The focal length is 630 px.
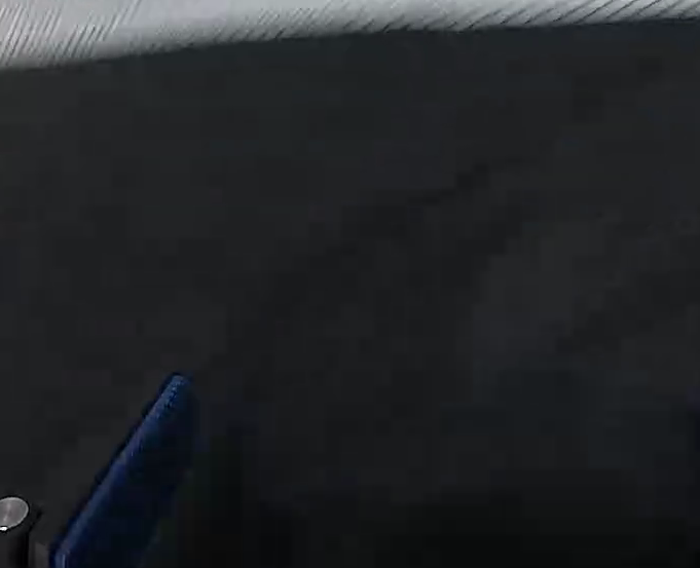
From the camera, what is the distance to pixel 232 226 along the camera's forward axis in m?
0.205

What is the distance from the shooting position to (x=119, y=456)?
0.295 ft

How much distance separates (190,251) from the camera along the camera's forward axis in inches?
7.96

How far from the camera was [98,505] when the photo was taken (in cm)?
7.8
